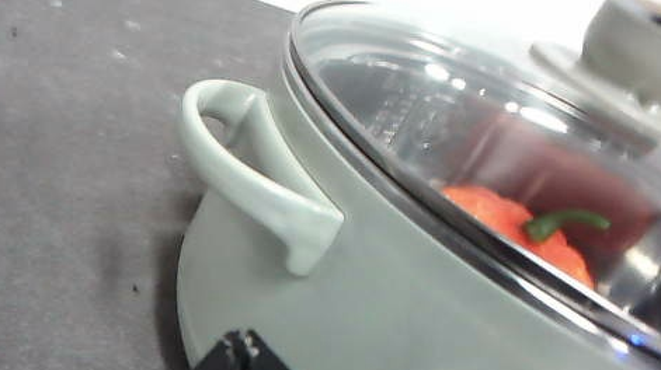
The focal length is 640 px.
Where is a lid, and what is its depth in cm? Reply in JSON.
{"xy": [581, 167], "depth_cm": 28.4}
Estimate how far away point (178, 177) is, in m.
0.395
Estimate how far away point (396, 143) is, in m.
0.332
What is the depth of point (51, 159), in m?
0.360
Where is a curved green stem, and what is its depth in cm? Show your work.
Position in the image: (543, 226)
Edges: (525, 230), (603, 215)
Span in the image = √((603 - 525)² + (230 - 215)²) = 79 px
Actual span ≈ 3.5 cm
Distance = focal length × actual span / span in the image = 640 × 3.5 / 79 = 28.4 cm
